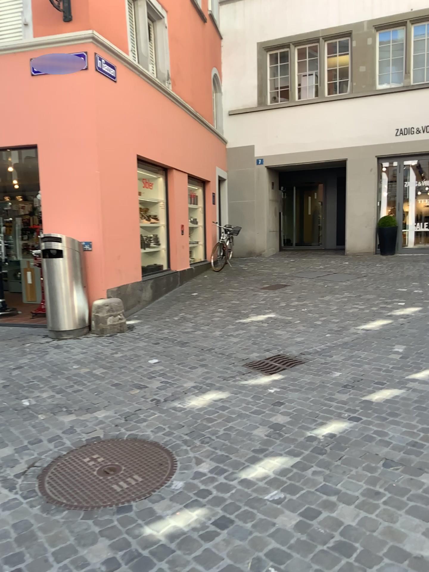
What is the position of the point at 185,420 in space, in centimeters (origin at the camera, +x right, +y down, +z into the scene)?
(-21, 93, 326)

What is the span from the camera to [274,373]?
4137 mm

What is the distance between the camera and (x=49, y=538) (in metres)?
2.10

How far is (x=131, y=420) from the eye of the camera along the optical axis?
10.9 ft

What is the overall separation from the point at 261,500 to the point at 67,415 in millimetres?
1741

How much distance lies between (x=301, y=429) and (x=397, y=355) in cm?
176

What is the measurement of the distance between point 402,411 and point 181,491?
64.9 inches

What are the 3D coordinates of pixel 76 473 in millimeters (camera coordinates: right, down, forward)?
(-771, 1047, 2631)

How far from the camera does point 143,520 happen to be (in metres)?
2.19

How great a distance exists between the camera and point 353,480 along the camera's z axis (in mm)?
2396

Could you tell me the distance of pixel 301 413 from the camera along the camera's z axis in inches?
128

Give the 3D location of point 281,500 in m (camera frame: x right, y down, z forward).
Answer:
(0.31, 1.03, 2.26)

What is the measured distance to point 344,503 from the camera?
7.27ft

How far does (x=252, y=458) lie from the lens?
2678mm

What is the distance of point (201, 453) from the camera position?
277cm
